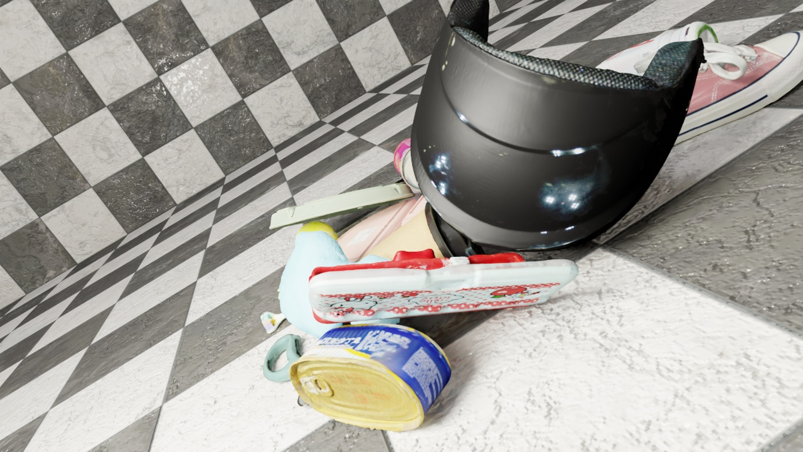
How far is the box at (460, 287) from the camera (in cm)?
47.5
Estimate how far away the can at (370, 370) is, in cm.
47.0
